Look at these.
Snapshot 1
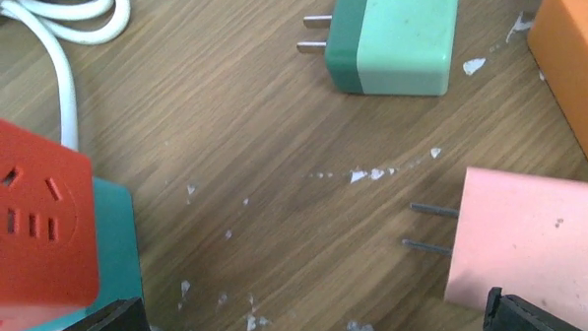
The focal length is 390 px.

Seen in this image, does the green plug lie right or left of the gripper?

right

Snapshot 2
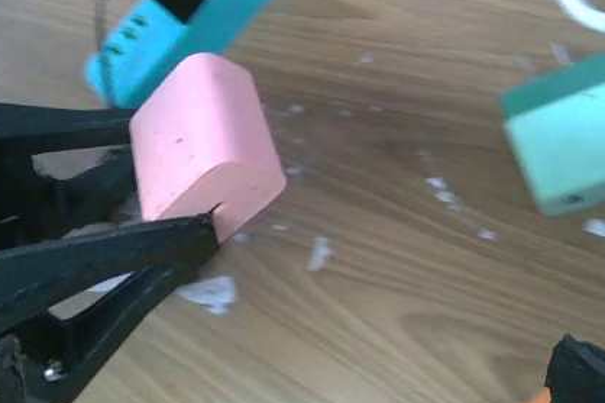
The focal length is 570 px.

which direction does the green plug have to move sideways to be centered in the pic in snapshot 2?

left

